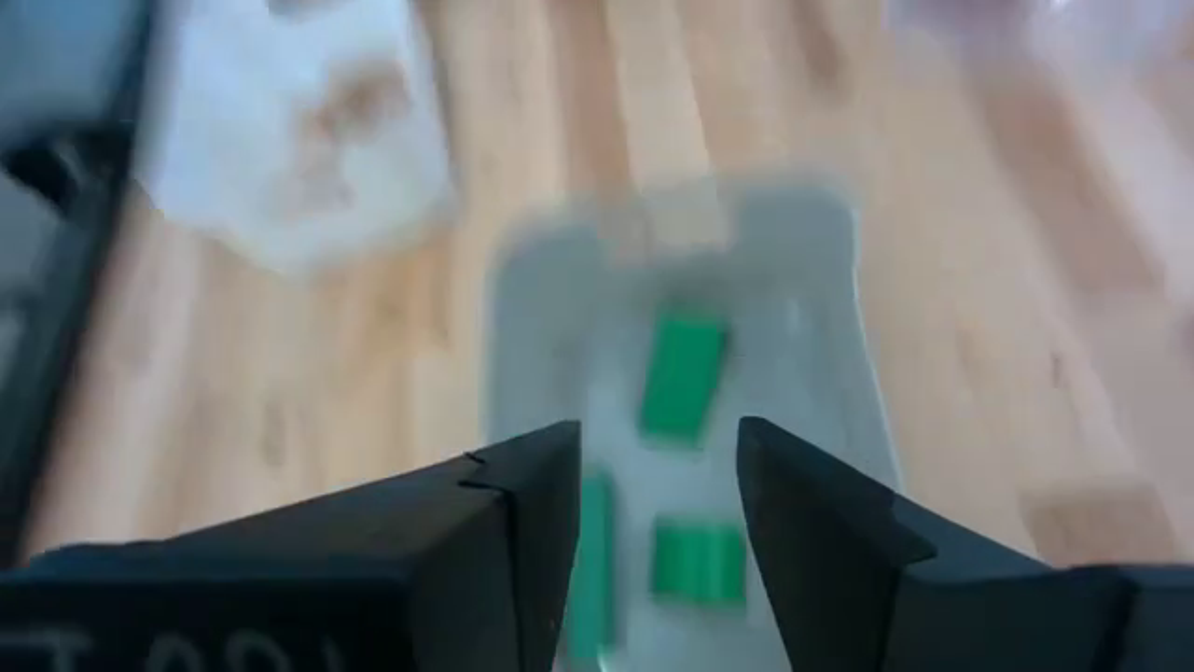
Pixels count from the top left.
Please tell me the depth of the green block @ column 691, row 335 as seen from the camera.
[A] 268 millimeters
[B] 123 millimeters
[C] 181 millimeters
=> [A] 268 millimeters
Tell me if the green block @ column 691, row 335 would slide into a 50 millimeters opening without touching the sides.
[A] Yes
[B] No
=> [A] Yes
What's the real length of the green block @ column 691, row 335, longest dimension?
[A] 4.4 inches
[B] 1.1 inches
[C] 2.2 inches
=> [C] 2.2 inches
